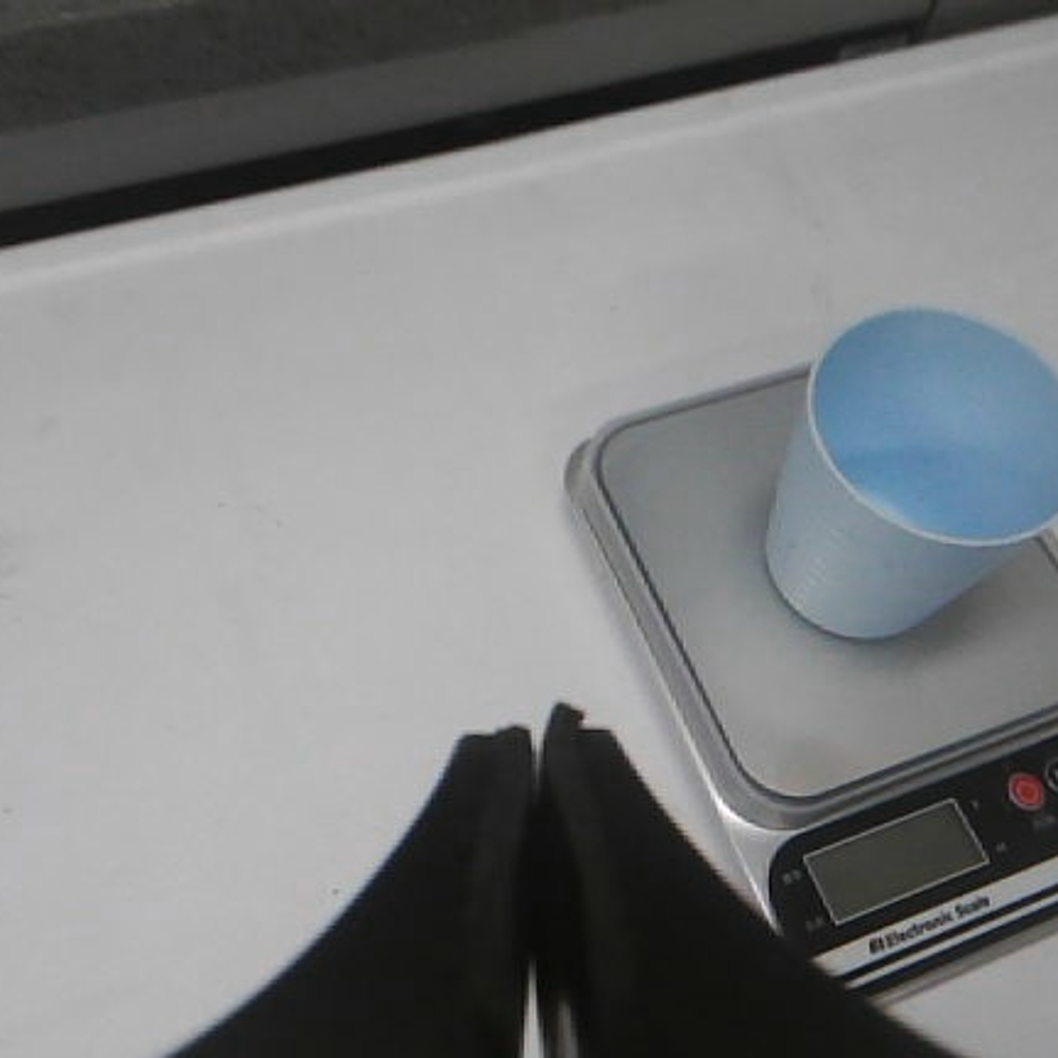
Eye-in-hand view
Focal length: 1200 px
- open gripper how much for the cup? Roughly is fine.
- Just about 98 millimetres.
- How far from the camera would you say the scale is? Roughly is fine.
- Roughly 373 millimetres.
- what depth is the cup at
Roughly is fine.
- Approximately 366 millimetres.
